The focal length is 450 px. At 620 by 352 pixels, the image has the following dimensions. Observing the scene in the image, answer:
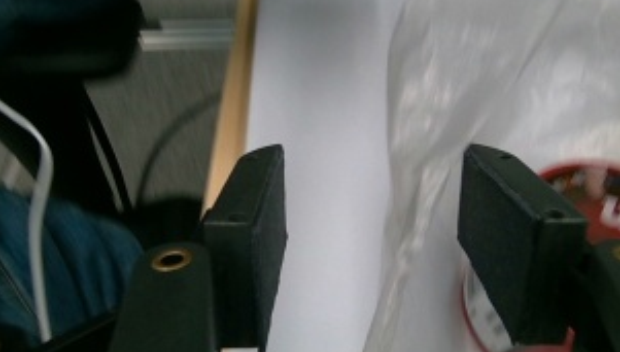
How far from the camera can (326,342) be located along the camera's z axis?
0.20 m

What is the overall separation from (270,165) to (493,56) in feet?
0.68

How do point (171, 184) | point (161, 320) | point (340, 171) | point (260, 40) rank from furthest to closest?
point (171, 184), point (260, 40), point (340, 171), point (161, 320)

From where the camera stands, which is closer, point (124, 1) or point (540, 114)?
point (540, 114)

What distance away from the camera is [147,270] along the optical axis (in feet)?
0.22

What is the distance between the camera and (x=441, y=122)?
0.24m

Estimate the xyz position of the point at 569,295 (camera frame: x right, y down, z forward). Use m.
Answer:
(0.042, 0.019, 0.071)

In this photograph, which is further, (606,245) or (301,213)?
(301,213)

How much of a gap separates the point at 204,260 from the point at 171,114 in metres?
1.14

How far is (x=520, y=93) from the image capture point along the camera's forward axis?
0.805 feet

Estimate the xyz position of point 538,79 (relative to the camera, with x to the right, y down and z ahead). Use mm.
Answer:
(131, -56, 247)

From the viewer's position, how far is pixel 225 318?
3.04 inches

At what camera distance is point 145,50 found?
4.108 ft

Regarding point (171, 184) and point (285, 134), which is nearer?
point (285, 134)

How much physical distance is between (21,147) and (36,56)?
0.10 meters

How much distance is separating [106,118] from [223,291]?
119.5 cm

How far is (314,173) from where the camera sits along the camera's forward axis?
0.24 meters

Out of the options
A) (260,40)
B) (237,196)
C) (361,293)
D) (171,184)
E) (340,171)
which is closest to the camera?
(237,196)

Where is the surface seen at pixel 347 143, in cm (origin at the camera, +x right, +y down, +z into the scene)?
(2.1, -1.8, 24.8)

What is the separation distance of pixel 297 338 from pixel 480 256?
128 mm

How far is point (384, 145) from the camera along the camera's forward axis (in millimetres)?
245

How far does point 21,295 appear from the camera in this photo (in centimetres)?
24.6

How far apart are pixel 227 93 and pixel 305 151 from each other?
80 millimetres
